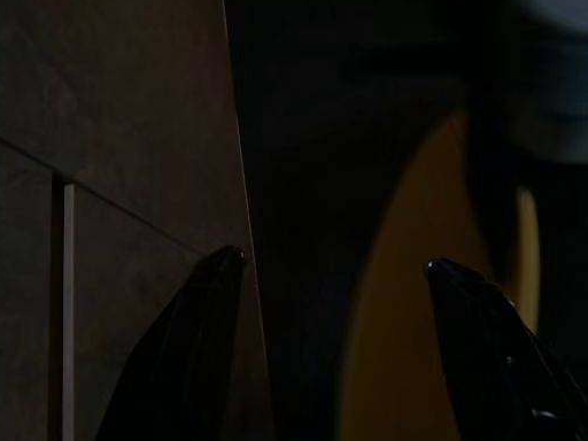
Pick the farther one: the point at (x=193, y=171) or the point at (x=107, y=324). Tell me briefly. The point at (x=193, y=171), I'd say.
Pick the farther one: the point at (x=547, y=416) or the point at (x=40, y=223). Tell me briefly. The point at (x=40, y=223), I'd say.
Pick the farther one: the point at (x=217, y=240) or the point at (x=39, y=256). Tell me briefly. The point at (x=217, y=240), I'd say.
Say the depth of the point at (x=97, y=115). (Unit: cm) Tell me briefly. Looks like 33.2 centimeters.
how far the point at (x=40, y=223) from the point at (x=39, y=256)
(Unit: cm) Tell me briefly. I get 1.9 centimeters.
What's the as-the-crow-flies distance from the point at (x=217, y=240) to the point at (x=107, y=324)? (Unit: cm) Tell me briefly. Straight line: 28.8 centimeters.
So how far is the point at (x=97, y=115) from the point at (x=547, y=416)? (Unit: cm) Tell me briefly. roughly 33.8 centimeters
